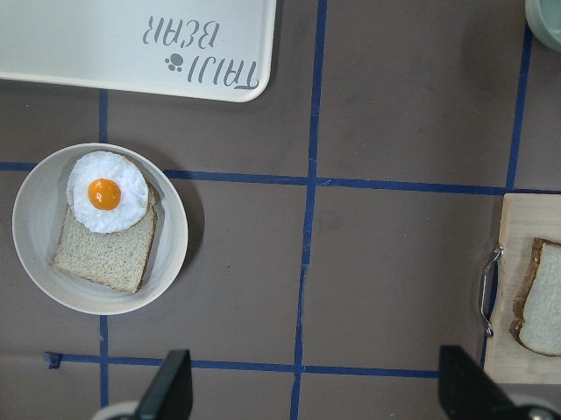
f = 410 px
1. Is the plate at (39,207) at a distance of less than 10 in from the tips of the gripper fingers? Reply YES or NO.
NO
